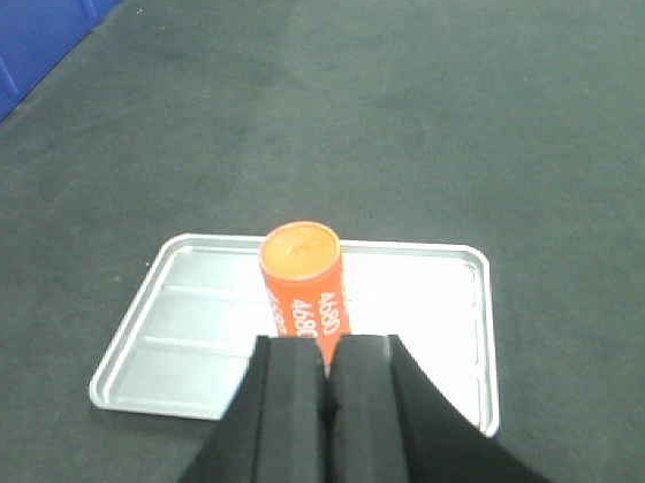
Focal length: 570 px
### How far from the camera would you say pixel (533, 91) is?
54.1 centimeters

### From where this photo was taken, how far away is pixel (351, 20)?
69.0 centimeters

### How much larger is the depth of pixel (355, 0) than that of pixel (138, 238)?
27.7 centimeters

### How far is pixel (326, 464) from where the picture was taken?
8.2 centimeters

### Pixel (262, 294) and pixel (308, 232): which of them is farther from the lens?
Pixel (262, 294)

### How long would a straight line from pixel (262, 294) to pixel (138, 238) be?
12.3 centimeters

